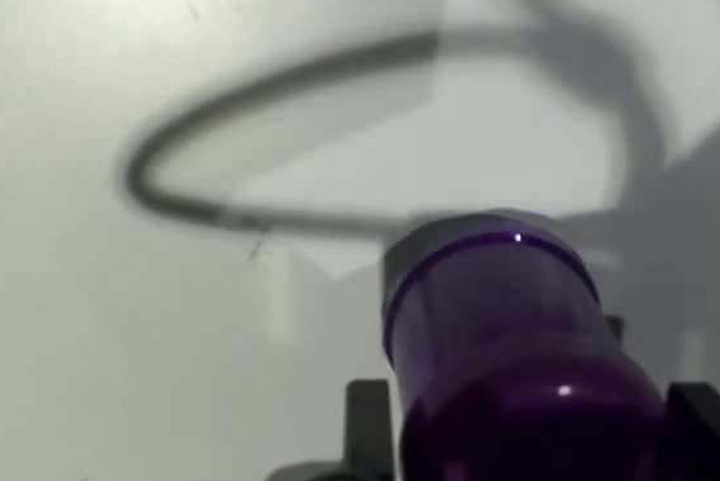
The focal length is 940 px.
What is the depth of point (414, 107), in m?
0.192
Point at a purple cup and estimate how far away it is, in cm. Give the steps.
Position in the image: (536, 479)
Edge pixels: (403, 407), (649, 378)
Size in pixels = sqrt((649 - 403)^2 + (407 - 378)^2) = 248 px
Actual size ≈ 3.9 cm
Depth = focal length * actual size / size in pixels = 940 * 3.9 / 248 = 14.8 cm
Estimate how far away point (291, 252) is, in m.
0.207
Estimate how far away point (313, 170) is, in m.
0.199
